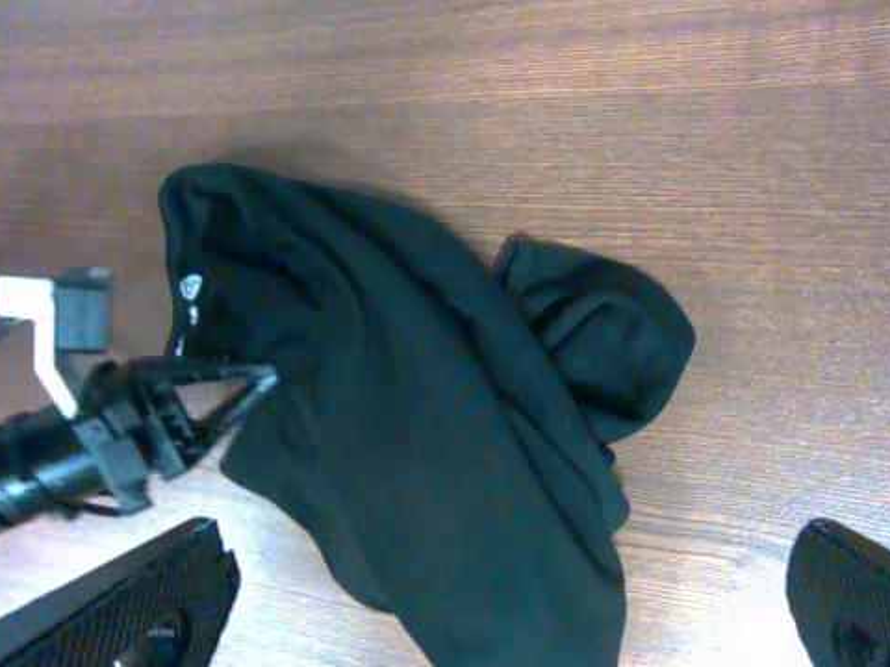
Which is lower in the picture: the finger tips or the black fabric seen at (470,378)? The finger tips
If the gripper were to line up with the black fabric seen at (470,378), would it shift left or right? Left
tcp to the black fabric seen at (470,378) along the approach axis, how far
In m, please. 0.245 m
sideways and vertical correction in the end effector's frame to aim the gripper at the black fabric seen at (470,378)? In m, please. Left by 0.025 m / down by 0.104 m
